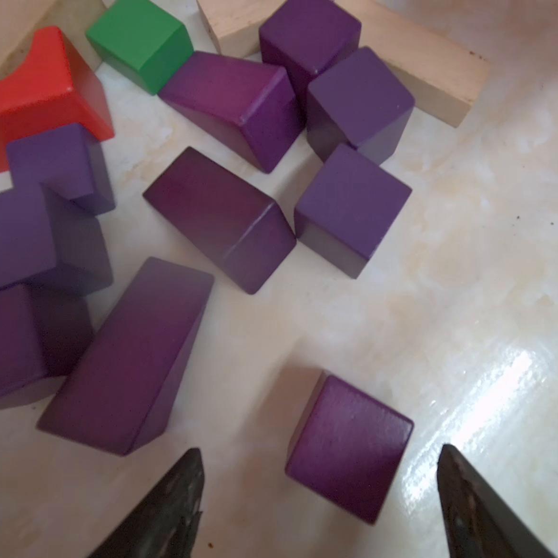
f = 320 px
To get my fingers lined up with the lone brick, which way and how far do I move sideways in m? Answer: 0.009 right
